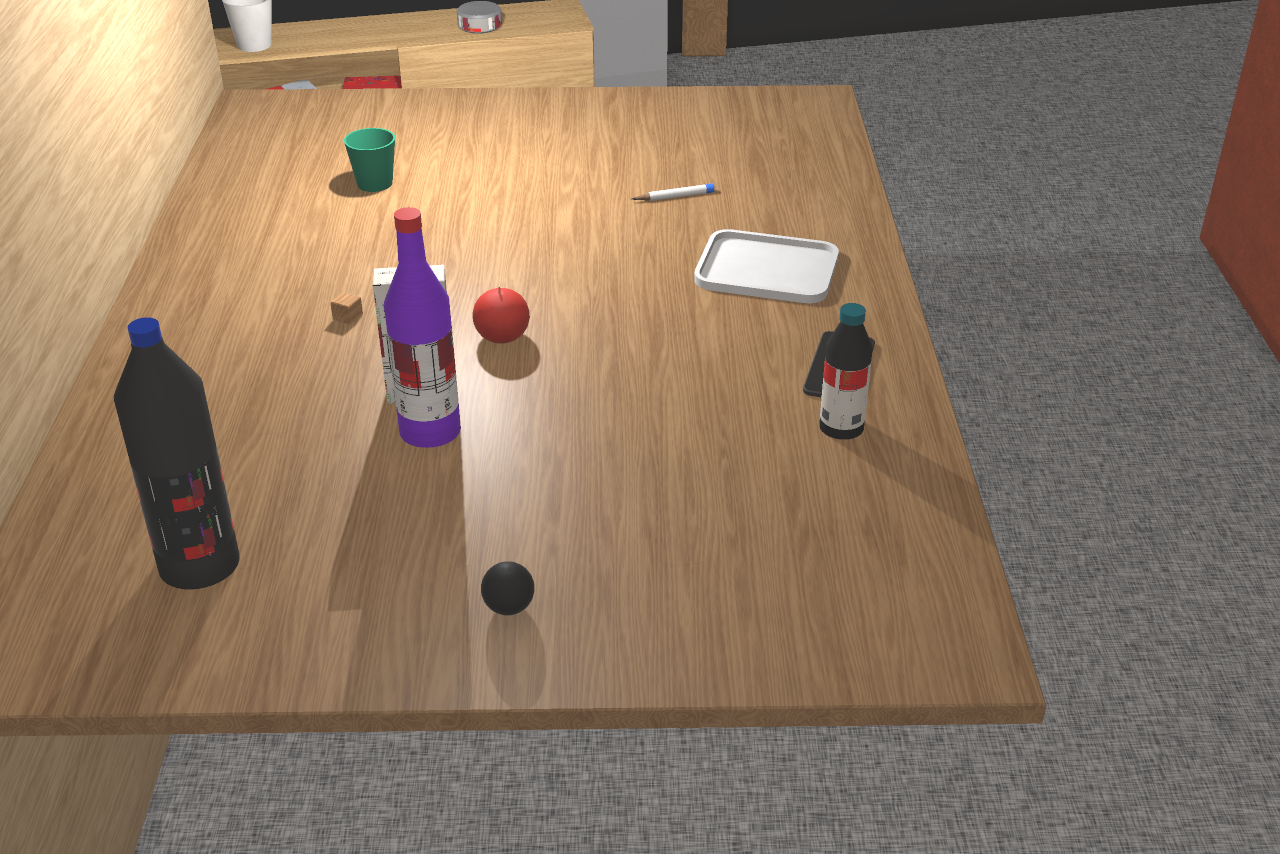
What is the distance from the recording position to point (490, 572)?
156.6cm

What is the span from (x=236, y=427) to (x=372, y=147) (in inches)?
27.15

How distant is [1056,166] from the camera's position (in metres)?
3.90

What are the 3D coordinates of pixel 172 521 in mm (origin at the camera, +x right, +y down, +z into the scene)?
(-489, 99, 1564)

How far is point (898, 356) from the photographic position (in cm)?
198.3

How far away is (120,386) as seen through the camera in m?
1.49

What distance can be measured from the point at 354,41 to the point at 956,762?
1.69 meters

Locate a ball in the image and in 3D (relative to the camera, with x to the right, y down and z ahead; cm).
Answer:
(507, 588), at (-13.8, 16.8, 155.2)

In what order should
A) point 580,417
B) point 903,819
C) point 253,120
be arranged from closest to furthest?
point 580,417 < point 903,819 < point 253,120

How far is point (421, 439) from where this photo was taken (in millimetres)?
1817

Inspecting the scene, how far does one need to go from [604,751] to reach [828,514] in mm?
761

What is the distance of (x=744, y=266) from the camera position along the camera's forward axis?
7.108 ft

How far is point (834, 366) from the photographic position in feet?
5.84

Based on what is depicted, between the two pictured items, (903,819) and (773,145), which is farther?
(773,145)

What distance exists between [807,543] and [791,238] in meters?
0.67

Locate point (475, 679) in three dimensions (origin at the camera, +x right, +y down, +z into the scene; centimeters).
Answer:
(-16.6, 25.6, 151.3)

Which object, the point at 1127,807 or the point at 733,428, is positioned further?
the point at 1127,807

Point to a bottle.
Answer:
(846,375)

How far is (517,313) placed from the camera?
1972 mm
